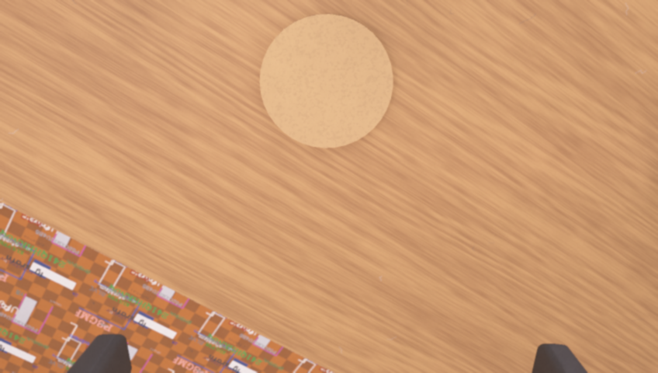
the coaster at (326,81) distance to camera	340 mm.
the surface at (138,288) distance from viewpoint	1204 mm.
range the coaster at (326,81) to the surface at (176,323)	1063 mm.
